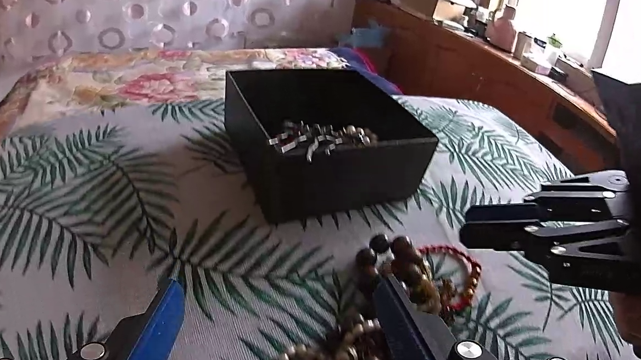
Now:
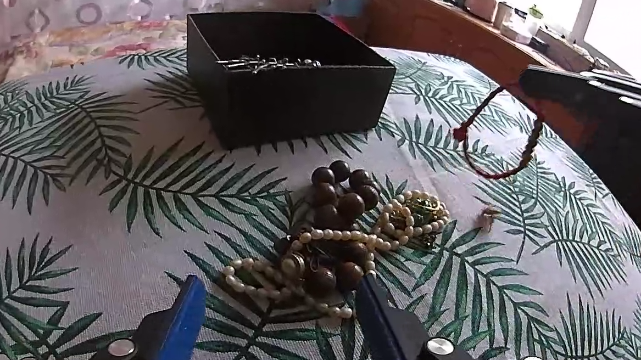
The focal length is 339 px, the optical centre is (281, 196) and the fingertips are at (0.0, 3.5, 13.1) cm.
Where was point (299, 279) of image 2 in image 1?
out of view
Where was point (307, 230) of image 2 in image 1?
[358, 322]
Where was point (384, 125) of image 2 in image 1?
[423, 192]
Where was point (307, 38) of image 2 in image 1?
[346, 97]
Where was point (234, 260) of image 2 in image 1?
[287, 347]
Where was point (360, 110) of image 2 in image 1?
[402, 182]
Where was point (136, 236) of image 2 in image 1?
[187, 320]
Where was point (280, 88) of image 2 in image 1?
[327, 165]
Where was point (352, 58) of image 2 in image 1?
[394, 125]
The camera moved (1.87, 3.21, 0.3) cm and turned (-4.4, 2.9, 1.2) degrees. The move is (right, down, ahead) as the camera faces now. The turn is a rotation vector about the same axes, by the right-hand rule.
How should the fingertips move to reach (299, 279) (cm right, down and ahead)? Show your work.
Same point in image 1: out of view, so can't triangulate
Depth ≈ 14.4 cm
Right of the camera = (x - centre x) * depth / focal length = (299 - 281) * 14.4 / 339 = 0.8 cm
Down from the camera = (y - centre y) * depth / focal length = (279 - 196) * 14.4 / 339 = 3.5 cm
Offset = (right, down, depth) - fingertips = (0.8, 3.5, 14.4) - (0.0, 3.5, 13.1) = (0.8, 0.0, 1.3) cm
Would the fingertips close on that exact spot? maybe
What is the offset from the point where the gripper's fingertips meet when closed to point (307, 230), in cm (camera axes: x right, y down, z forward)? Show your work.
Same point in image 1: (358, 322)
Lens distortion: too large to triangulate
Depth ≈ 15.6 cm
Right of the camera = (x - centre x) * depth / focal length = (307 - 281) * 15.6 / 339 = 1.2 cm
Down from the camera = (y - centre y) * depth / focal length = (230 - 196) * 15.6 / 339 = 1.6 cm
Offset = (right, down, depth) - fingertips = (1.2, 1.6, 15.6) - (0.0, 3.5, 13.1) = (1.2, -1.9, 2.5) cm
Would the fingertips close on that exact spot? no
